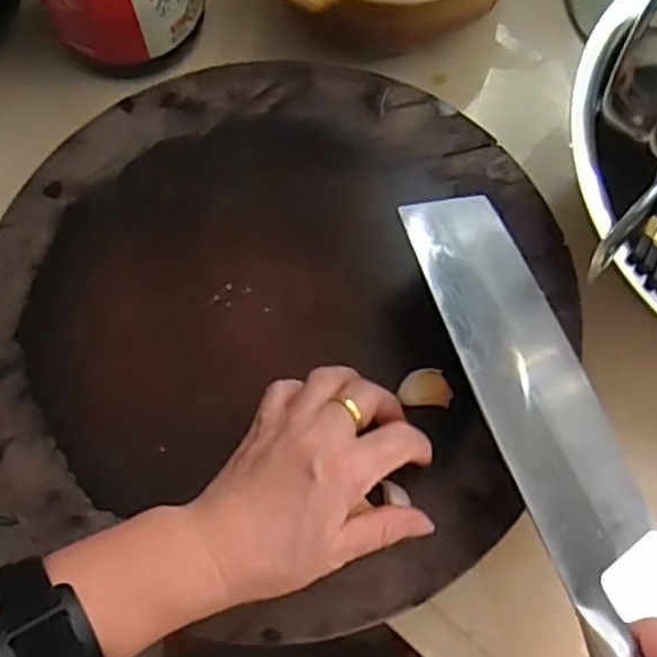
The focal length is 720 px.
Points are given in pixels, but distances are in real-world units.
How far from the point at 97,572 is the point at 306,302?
207mm

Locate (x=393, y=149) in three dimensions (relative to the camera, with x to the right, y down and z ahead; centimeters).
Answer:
(4.3, -11.8, 47.8)

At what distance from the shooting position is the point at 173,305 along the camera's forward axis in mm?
443

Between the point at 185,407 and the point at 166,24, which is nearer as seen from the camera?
the point at 185,407

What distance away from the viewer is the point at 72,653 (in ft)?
0.924

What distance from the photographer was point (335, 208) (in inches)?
18.36

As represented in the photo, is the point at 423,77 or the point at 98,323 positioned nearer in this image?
the point at 98,323

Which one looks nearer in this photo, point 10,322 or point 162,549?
point 162,549

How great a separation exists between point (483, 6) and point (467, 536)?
0.354 m

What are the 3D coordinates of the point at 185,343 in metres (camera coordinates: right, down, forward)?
(-0.087, 0.009, 0.438)

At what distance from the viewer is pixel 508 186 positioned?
0.470 metres

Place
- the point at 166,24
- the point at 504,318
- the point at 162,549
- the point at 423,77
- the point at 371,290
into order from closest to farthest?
the point at 162,549 < the point at 504,318 < the point at 371,290 < the point at 166,24 < the point at 423,77

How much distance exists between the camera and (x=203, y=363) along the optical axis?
0.436 metres

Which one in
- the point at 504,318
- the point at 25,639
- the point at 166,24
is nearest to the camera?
the point at 25,639

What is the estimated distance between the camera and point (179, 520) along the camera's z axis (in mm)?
333

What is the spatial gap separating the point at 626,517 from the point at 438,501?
0.329ft

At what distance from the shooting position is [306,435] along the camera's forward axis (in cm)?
36.3

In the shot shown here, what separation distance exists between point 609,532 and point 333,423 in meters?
0.155

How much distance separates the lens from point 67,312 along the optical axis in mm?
436

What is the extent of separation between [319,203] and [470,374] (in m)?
0.166

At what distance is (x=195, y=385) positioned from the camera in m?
0.432

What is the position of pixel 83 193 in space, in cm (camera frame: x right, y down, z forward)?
(-15.7, -8.7, 46.5)

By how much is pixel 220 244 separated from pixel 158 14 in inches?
6.72
